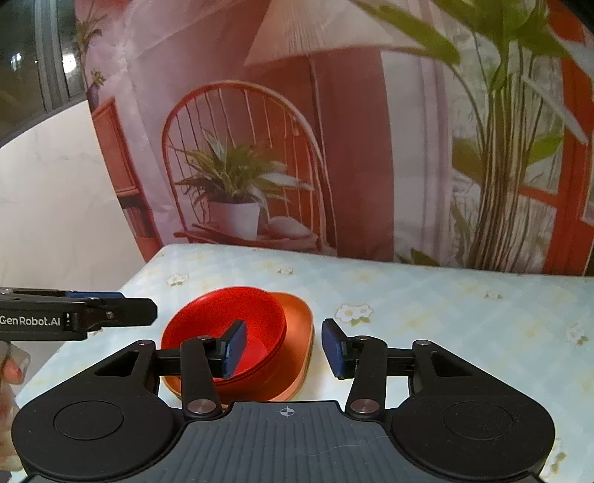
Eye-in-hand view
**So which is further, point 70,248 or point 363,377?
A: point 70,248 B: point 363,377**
A

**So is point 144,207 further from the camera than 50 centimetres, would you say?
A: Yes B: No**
A

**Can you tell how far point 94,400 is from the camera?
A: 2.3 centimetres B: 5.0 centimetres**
B

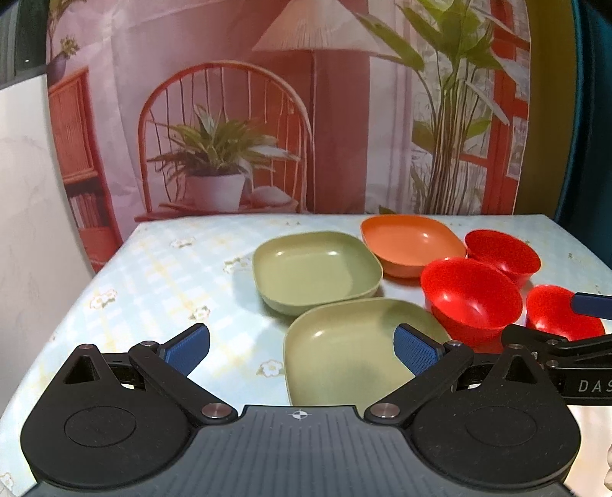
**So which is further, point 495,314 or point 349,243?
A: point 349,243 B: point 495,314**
A

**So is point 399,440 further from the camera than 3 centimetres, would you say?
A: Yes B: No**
A

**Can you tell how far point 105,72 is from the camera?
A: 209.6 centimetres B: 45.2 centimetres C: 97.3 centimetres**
B

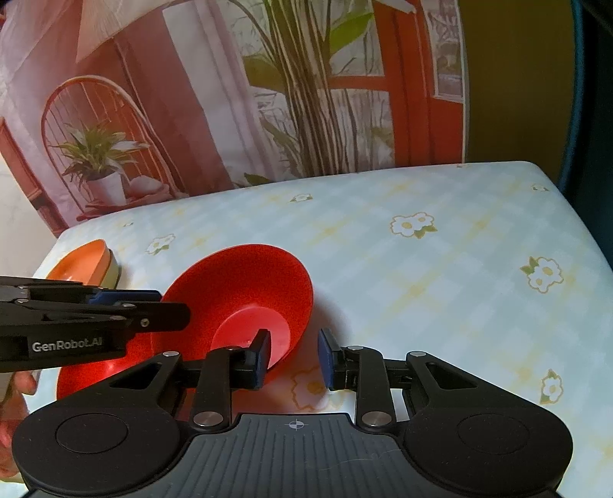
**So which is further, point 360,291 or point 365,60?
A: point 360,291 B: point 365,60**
B

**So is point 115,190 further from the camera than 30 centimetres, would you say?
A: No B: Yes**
B

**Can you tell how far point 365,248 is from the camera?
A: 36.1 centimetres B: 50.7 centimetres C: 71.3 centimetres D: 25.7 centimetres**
D

